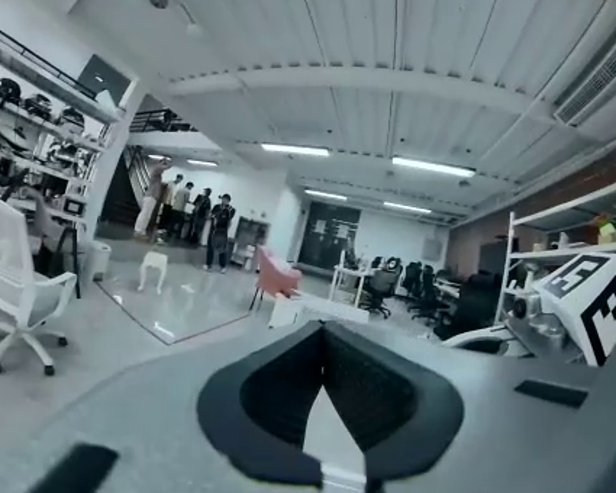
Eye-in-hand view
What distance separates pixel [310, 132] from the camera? Roughly 3.41 m.
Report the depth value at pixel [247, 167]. Its depth is about 4.85 m.
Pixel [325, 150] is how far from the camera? It's roughly 3.11 m from the lens.
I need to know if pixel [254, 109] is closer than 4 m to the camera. yes
